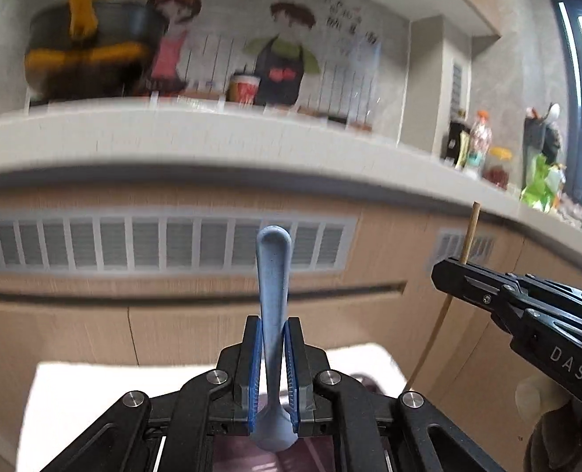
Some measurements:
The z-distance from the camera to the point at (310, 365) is three inches.
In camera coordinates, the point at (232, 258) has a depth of twelve inches.
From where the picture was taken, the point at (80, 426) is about seven inches away.
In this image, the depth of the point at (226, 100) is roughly twenty-eight inches.
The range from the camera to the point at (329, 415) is three inches.
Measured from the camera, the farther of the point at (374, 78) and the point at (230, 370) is the point at (374, 78).
